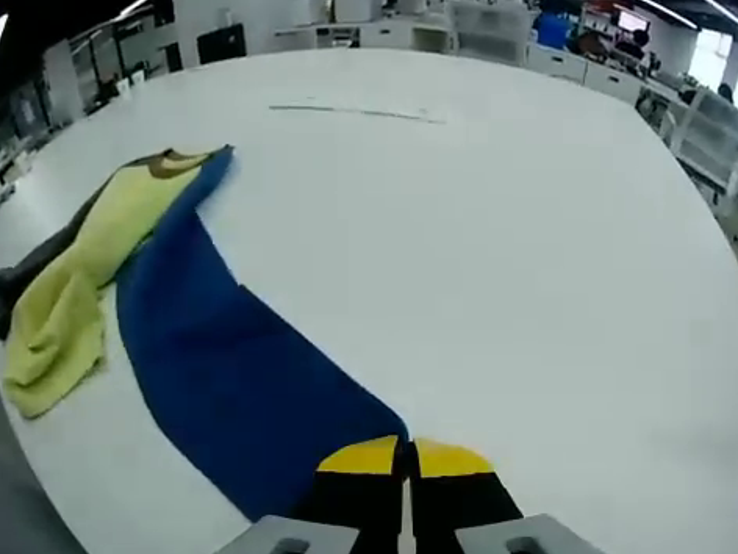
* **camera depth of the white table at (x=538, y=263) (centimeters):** 22.5
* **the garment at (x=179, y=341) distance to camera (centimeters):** 18.7
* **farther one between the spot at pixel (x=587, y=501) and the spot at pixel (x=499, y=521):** spot at pixel (x=587, y=501)
